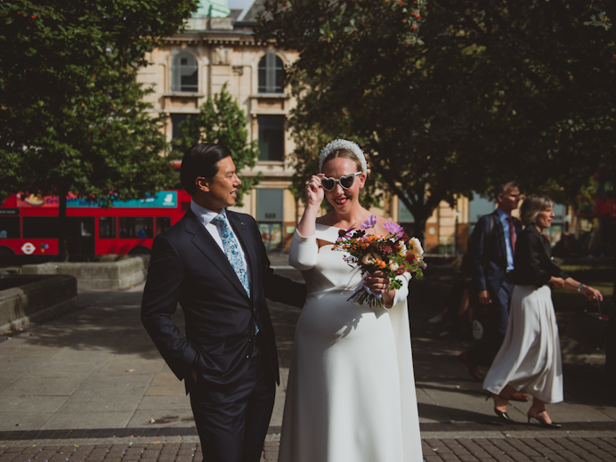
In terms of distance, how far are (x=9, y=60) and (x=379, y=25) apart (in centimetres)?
543

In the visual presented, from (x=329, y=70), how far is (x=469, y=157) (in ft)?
21.1

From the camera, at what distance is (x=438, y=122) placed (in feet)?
27.2

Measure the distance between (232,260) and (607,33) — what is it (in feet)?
21.9

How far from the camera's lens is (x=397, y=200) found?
39.2m

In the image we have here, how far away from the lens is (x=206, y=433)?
7.92ft

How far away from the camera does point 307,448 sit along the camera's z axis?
8.53 feet

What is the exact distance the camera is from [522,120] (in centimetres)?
952

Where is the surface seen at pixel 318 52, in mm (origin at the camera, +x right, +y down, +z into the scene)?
(180, -3178, 9618)

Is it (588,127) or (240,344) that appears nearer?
(240,344)

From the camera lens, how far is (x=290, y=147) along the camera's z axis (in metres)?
37.8

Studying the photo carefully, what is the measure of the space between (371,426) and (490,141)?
8.27 meters

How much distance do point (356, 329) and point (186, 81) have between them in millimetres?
38107

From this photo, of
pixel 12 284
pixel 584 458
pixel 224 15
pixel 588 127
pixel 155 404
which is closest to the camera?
pixel 584 458

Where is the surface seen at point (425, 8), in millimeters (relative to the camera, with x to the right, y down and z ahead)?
(1871, -3535, 8646)

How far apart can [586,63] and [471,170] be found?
3855mm

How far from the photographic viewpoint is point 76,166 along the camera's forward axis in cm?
1708

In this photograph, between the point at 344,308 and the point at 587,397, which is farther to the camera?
the point at 587,397

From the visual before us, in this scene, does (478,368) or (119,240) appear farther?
(119,240)

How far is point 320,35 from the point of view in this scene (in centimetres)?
903

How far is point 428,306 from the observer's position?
11.9 meters

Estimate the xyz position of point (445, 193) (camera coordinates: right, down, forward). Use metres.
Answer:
(4.12, -1.12, 16.33)

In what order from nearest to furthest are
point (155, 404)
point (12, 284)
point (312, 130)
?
point (155, 404) < point (12, 284) < point (312, 130)
